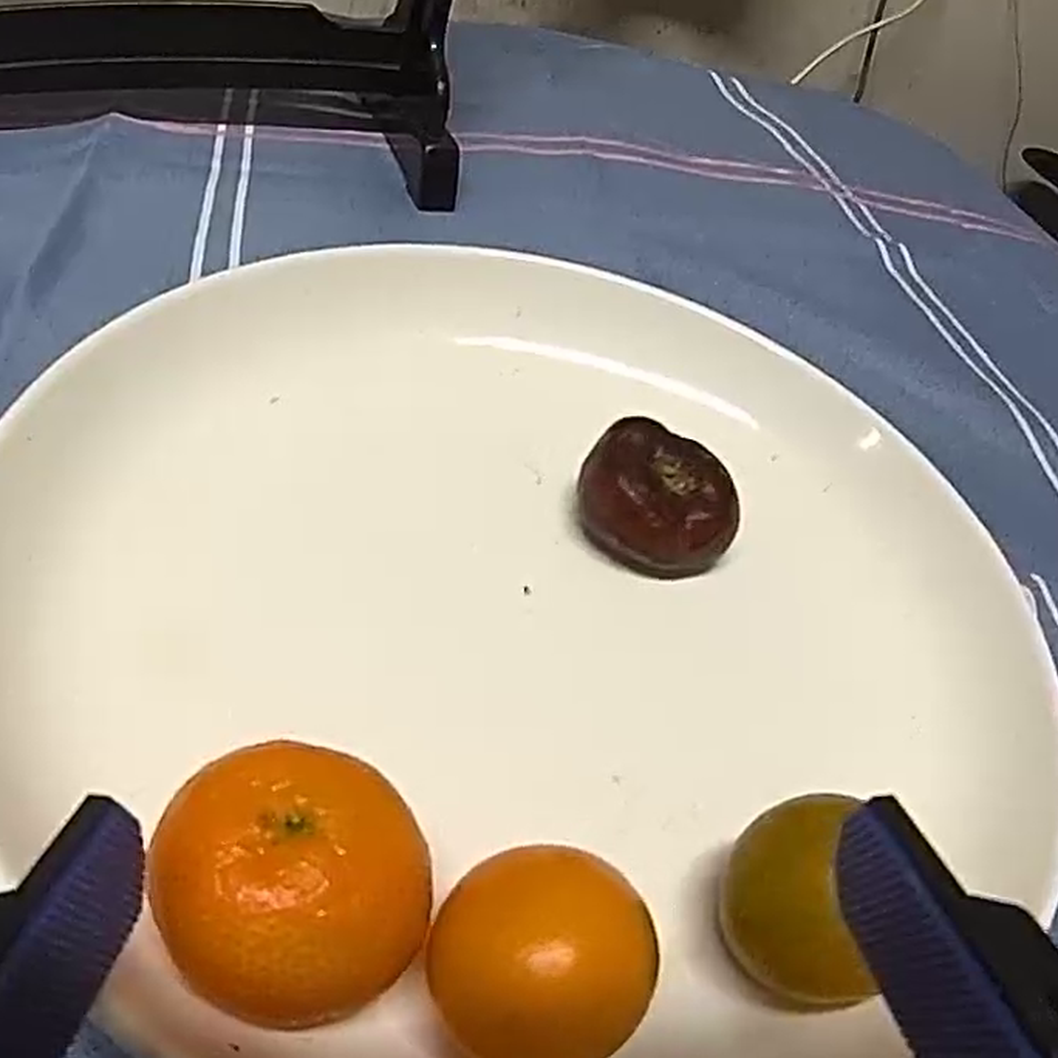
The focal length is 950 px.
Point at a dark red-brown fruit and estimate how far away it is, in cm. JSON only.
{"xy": [658, 520], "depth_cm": 22.9}
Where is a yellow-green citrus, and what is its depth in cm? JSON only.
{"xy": [789, 921], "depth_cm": 14.6}
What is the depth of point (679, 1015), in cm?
15.6
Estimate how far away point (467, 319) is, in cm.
27.8
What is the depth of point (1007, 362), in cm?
36.7
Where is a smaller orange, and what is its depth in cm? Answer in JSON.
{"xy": [543, 961], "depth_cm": 12.9}
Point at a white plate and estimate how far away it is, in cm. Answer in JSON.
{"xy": [331, 427], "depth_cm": 25.1}
